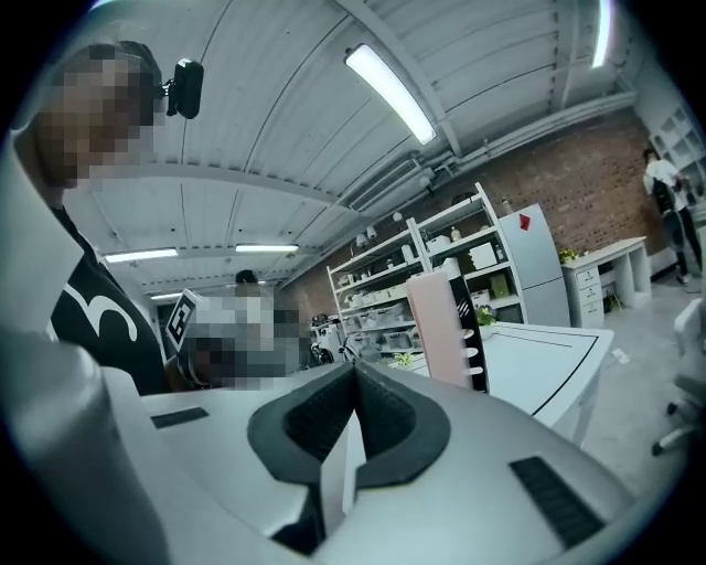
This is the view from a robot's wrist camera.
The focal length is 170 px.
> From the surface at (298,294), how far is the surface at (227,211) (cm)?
427.1 cm
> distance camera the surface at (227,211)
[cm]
215.3 cm
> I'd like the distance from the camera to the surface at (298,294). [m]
6.109 m
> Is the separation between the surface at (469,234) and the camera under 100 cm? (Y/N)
N
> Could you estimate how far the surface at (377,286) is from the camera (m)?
3.393 m
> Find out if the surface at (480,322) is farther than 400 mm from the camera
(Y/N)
Y
